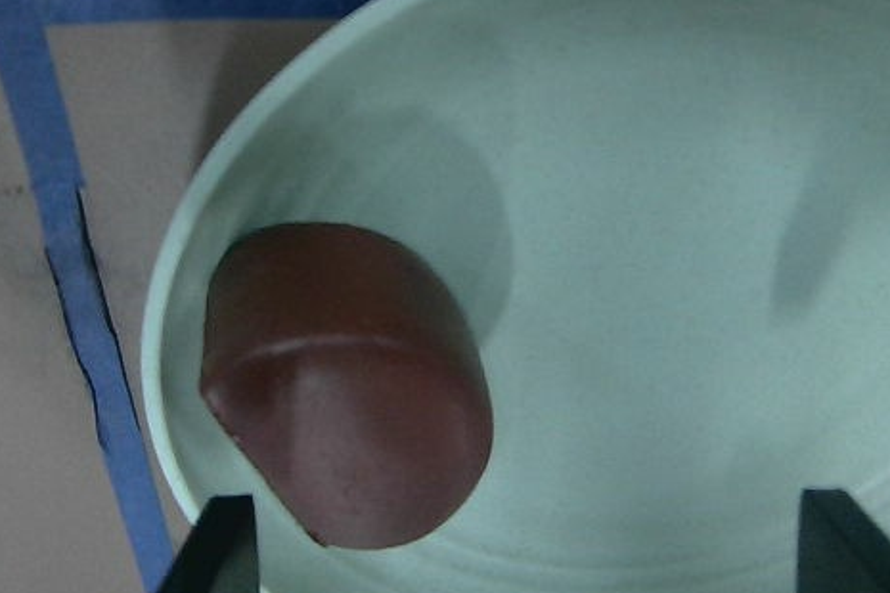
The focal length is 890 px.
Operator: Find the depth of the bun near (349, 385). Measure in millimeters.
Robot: It's about 142 millimeters away.
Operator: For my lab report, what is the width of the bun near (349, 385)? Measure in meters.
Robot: Approximately 0.063 meters.
